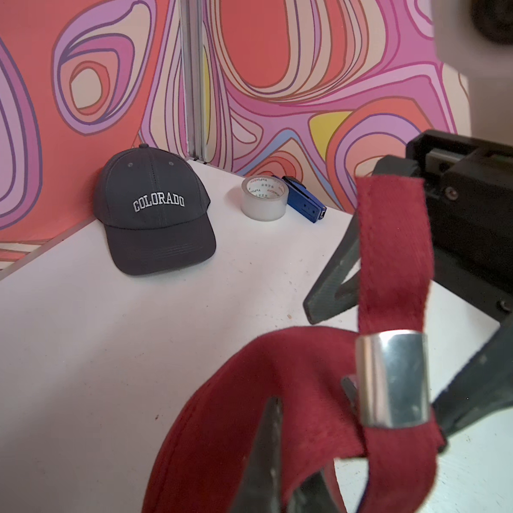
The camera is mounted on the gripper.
Input: Please check if the tape roll's width goes beyond 20 cm. (Y/N)
Output: N.
Input: What's the camera depth reading for the small shiny metal buckle? I need it in cm.
Output: Around 7.4 cm.
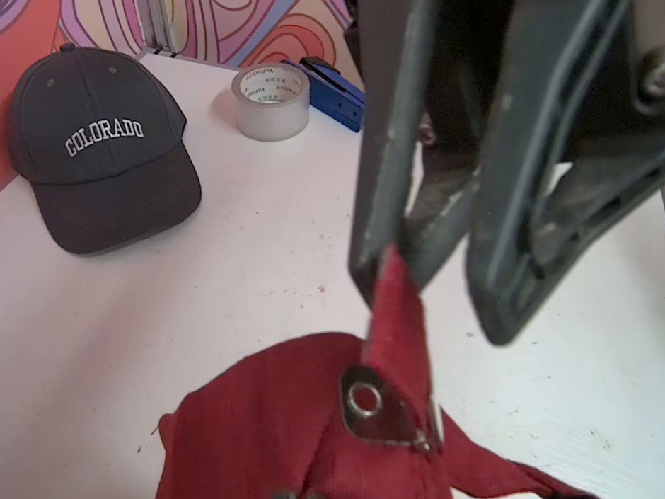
Input: What's the camera depth reading for the tape roll? I need it in cm.
Output: Around 61.6 cm.
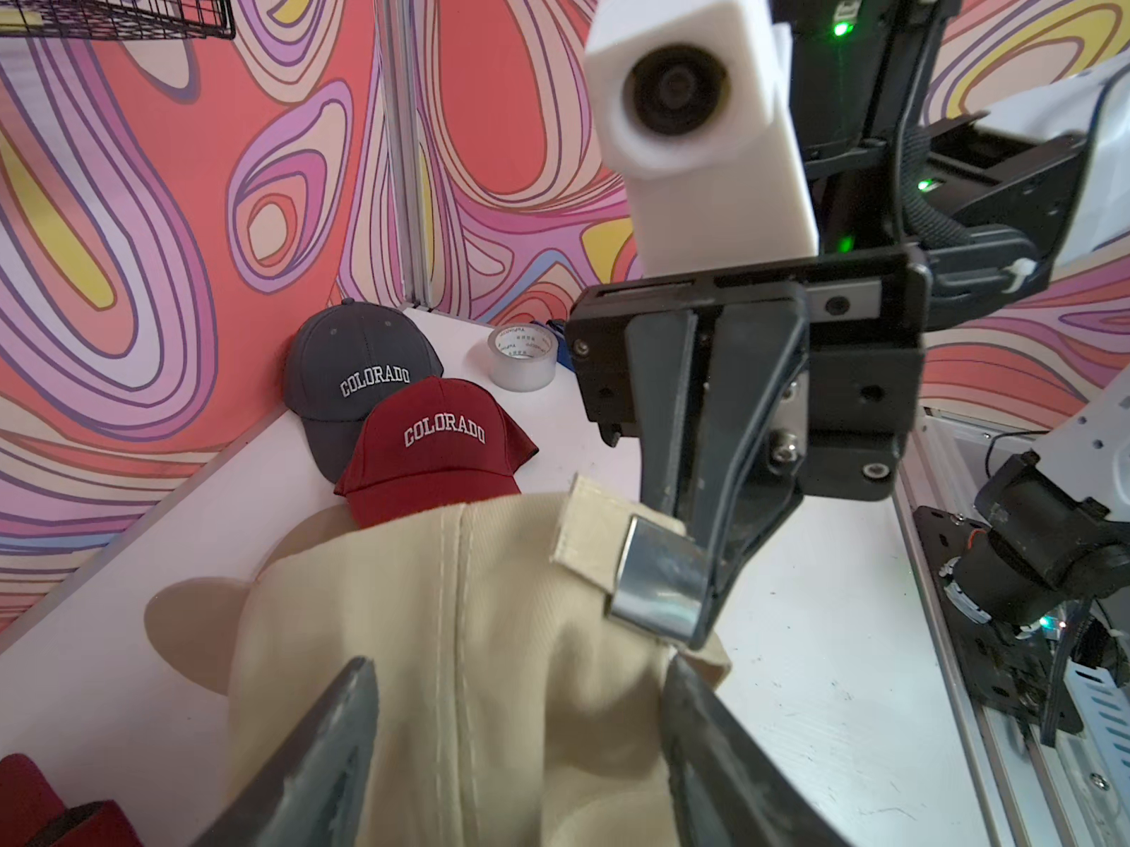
Input: What's the camera depth reading for the grey cap at [362, 351]? I need it in cm.
Output: Around 53.9 cm.
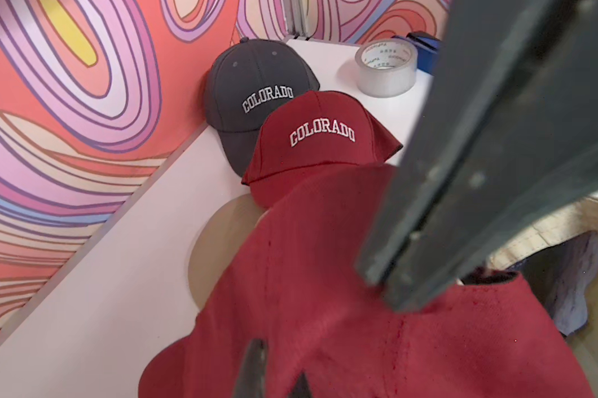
Input: What's the camera depth reading for the dark cap at [259, 74]? I need it in cm.
Output: Around 56.6 cm.
